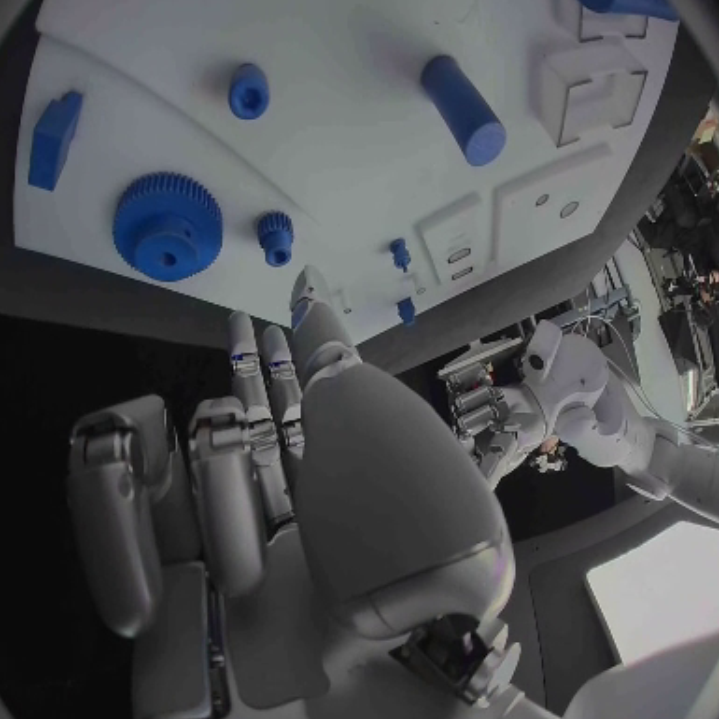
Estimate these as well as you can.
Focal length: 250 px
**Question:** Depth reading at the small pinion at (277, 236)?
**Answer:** About 5.1 inches.

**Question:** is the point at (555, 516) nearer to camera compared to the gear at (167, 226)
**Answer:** Nope.

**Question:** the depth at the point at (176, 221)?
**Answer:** About 3.7 inches.

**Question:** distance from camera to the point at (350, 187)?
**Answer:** About 4.9 inches.

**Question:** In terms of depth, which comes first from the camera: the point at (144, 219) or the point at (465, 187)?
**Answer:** The point at (144, 219).

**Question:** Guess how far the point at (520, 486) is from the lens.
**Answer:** About 100.8 inches.

